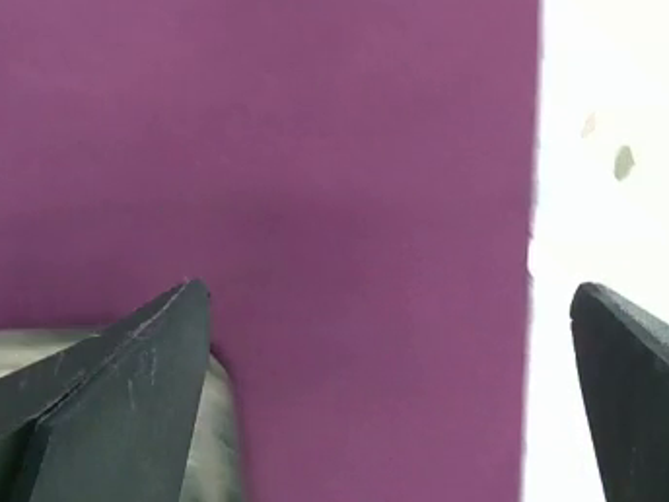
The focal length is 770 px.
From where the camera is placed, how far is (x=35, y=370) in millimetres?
103

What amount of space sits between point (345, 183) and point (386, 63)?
54mm

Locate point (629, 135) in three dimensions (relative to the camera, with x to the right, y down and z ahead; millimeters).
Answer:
(125, -49, 315)

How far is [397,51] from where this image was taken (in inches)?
12.36

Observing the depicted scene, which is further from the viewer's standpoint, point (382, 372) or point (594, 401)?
point (382, 372)

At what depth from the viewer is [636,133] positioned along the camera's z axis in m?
0.31

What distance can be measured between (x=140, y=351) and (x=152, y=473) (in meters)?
0.02

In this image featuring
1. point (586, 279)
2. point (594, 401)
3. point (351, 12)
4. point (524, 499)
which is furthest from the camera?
point (524, 499)

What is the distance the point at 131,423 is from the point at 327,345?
24.3 centimetres

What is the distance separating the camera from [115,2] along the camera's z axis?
1.049 ft

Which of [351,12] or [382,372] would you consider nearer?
[351,12]

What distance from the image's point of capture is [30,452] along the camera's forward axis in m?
0.08

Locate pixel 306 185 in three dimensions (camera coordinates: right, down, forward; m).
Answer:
(-0.012, -0.028, 0.332)

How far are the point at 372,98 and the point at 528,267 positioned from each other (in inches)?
3.96

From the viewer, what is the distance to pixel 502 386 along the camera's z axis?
348mm

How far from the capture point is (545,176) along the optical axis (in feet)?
1.06

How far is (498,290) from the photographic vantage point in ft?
1.10

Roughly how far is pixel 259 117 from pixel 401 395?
14.1cm

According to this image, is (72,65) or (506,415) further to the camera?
(506,415)

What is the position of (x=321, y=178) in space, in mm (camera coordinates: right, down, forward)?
(-5, -32, 331)

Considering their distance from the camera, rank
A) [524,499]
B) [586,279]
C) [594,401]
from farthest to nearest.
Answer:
[524,499], [586,279], [594,401]

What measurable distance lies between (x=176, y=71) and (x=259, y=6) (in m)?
0.04

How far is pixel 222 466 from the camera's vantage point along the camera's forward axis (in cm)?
36.6
